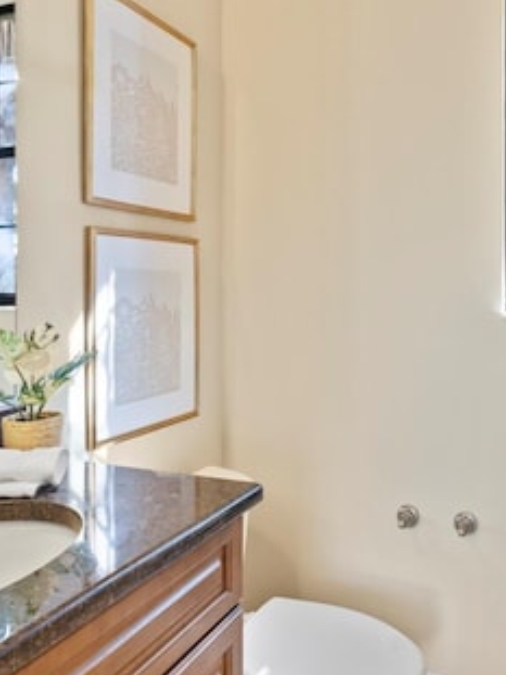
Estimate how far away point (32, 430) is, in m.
1.170
